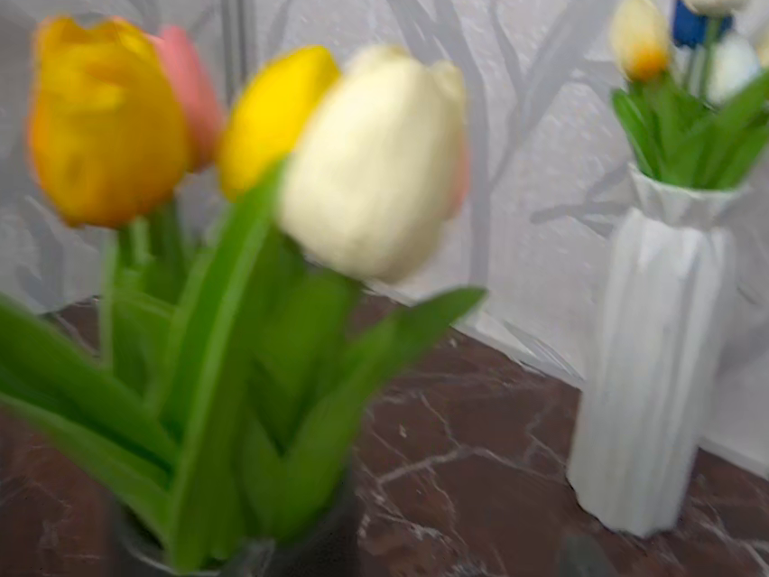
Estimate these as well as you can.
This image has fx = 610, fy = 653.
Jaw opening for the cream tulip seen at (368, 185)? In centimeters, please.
3.0 centimeters
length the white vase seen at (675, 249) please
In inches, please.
9.4 inches
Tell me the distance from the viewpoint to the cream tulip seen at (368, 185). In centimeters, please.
11.0 centimeters
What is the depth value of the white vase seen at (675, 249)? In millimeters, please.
368 millimeters
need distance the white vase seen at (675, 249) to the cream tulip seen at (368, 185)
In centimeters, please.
30.9 centimeters
